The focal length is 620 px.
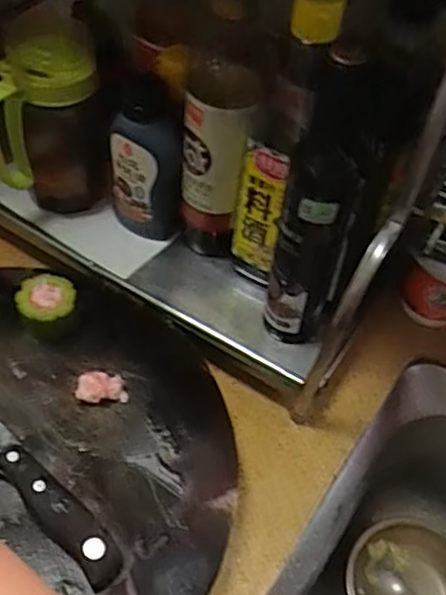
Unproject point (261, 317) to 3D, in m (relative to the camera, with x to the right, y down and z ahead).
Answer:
(0.033, 0.018, 0.552)

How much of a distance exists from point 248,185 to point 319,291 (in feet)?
0.33

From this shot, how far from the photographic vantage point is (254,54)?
18.95 inches

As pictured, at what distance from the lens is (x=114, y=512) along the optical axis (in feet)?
1.36

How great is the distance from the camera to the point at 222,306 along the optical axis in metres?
0.57

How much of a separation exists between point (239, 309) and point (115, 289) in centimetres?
11.2

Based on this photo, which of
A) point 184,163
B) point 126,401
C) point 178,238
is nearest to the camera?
point 126,401

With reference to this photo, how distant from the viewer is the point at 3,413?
1.505ft

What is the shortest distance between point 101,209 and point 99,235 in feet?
0.09

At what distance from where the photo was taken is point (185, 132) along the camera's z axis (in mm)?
514

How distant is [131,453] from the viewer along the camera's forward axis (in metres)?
0.45

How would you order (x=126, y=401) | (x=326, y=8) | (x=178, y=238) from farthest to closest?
(x=178, y=238), (x=126, y=401), (x=326, y=8)

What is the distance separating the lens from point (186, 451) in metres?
0.45

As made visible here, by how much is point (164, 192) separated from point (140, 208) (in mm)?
27

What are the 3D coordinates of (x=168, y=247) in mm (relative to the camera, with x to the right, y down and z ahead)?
(-53, -48, 599)

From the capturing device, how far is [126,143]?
52.8 cm

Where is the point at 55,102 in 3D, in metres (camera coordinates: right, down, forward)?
(-0.137, -0.159, 0.515)

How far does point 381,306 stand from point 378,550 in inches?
9.87

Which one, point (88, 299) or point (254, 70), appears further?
point (88, 299)

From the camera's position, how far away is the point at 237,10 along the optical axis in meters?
0.43

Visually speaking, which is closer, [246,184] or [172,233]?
[246,184]

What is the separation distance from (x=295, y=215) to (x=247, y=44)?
0.440ft
